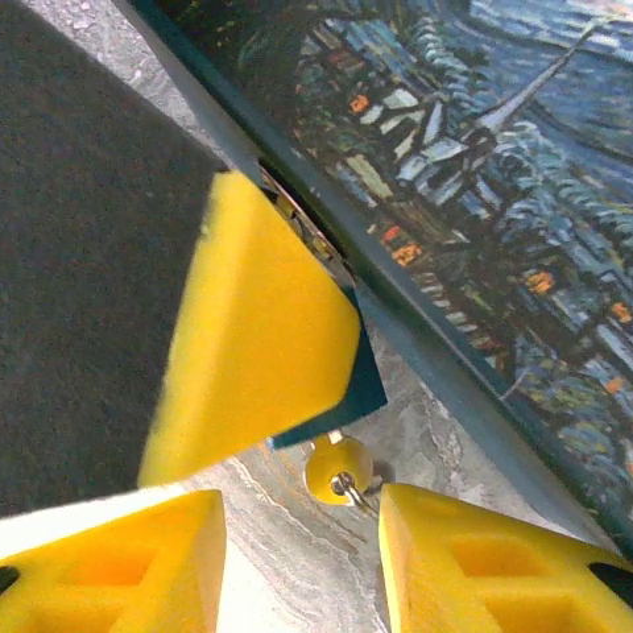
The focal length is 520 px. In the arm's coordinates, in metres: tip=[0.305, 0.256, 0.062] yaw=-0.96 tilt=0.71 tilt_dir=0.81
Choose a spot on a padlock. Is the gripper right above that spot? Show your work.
Padlock: pixel (359, 393)
Going straight down, the gripper lands at: (327, 495)
Gap right in the picture ≈ 0.012 m
Gap up in the picture ≈ 0.020 m
Picture right, in the arm's axes = (cos(yaw), sin(yaw)) = (cos(-0.96), sin(-0.96)) = (0.574, -0.819)
Picture up, in the arm's axes = (-sin(yaw), cos(yaw)) = (0.819, 0.574)
Move = gap right · picture right + gap up · picture up = 0.012 · (0.574, -0.819) + 0.020 · (0.819, 0.574) = (0.023, 0.002) m
New position = tip + move = (0.305, 0.256) + (0.023, 0.002) = (0.328, 0.258) m
Length of the move = √(0.023² + 0.002²) = 0.023 m
Lined up (within 0.02 m)? 0.023 ≥ 0.02, so no
